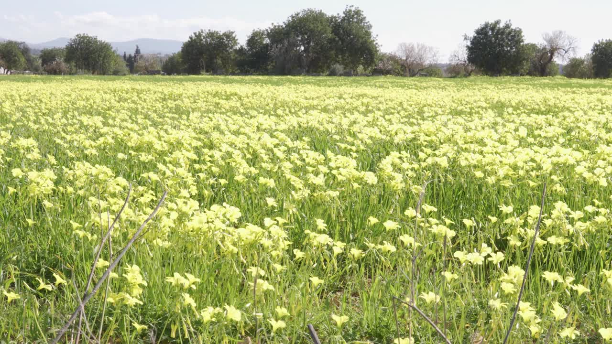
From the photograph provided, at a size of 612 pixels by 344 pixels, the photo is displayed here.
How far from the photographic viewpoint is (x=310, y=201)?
14.3 ft

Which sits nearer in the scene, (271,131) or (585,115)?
(271,131)

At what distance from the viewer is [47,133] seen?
7.90 metres

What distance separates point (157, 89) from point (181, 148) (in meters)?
16.9

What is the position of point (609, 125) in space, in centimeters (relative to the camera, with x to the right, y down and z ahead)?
(554, -84, 919)

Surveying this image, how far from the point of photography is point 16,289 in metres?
2.67

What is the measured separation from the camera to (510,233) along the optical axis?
149 inches

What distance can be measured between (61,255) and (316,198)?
1816 millimetres

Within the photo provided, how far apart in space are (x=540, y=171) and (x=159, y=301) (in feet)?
11.9

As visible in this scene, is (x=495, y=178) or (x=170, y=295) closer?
(x=170, y=295)

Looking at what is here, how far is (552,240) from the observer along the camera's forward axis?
9.34ft

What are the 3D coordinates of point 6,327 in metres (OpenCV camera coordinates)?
(-1.39, 0.72, 2.34)

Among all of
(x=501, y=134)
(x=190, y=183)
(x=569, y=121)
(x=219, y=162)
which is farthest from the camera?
(x=569, y=121)

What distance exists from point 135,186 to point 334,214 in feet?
5.71

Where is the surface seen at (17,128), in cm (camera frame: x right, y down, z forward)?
(-512, -78, 896)

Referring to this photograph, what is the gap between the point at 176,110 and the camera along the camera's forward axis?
1270 cm

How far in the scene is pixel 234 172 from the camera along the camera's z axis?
5121mm

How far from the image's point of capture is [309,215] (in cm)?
384

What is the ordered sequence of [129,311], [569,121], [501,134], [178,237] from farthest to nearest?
[569,121]
[501,134]
[178,237]
[129,311]

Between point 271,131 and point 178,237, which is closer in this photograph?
point 178,237

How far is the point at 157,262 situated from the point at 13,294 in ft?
2.39

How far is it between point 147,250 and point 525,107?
13431 mm

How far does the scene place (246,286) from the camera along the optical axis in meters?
2.67
